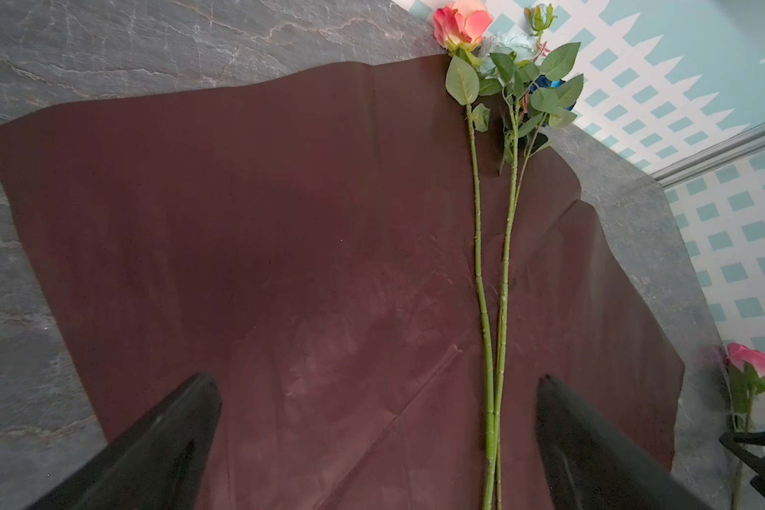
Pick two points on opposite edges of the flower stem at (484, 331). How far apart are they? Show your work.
Physical size ≈ 33.5 cm
Opposite edges: (473, 125), (492, 466)
Apparent size = √((492 - 473)² + (466 - 125)²) = 342 px
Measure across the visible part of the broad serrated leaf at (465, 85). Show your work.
Physical size ≈ 5.1 cm
Opposite edges: (448, 68), (477, 96)
Apparent size = √((477 - 448)² + (96 - 68)²) = 40 px
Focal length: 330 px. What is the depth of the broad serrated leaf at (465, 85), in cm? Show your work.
Distance = focal length · physical size / apparent size = 330 · 5.1 / 40 = 42.1 cm
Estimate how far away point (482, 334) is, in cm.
30.2
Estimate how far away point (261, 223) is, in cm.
24.0
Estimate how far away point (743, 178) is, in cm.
63.2
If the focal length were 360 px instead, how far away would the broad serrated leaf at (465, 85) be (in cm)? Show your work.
Distance = focal length · physical size / apparent size = 360 · 5.1 / 40 = 45.9 cm
